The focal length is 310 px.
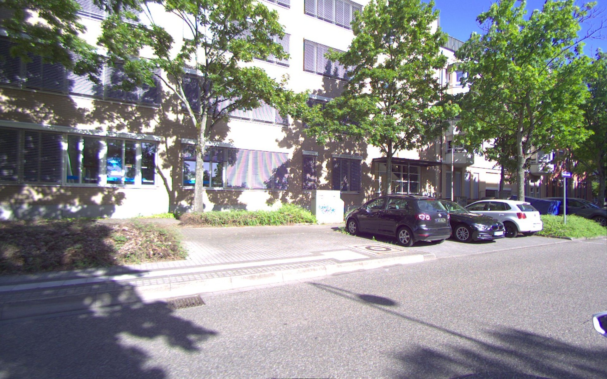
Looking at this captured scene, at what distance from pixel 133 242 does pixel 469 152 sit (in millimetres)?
27968

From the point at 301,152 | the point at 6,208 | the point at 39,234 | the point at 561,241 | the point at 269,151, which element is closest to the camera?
the point at 39,234

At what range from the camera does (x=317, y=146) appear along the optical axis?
21123 millimetres

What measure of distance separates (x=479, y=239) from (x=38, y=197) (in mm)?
18255

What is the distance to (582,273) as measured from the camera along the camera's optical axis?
6.22m

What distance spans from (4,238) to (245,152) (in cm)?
1344

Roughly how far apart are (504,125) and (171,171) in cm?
1722

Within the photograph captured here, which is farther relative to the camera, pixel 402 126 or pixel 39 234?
pixel 402 126

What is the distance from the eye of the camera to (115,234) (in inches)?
253

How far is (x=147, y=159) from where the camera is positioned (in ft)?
67.6

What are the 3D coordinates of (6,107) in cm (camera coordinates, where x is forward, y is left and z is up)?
(1324, 1273, 344)

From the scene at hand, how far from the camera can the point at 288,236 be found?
990cm

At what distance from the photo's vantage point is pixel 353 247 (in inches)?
328

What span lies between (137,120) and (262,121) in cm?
681

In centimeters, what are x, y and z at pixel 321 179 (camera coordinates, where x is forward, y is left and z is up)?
(2132, -111, 79)

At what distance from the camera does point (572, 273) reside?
627 cm

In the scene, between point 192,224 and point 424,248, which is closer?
point 424,248

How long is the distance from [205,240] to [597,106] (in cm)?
2434

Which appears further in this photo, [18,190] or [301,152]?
[301,152]

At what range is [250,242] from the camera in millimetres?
8421

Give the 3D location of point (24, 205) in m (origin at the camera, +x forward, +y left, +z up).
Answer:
(13.54, 12.24, -0.58)

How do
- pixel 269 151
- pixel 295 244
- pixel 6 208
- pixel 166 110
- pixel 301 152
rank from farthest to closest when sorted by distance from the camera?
1. pixel 301 152
2. pixel 269 151
3. pixel 166 110
4. pixel 6 208
5. pixel 295 244

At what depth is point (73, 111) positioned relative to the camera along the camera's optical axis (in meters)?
14.4
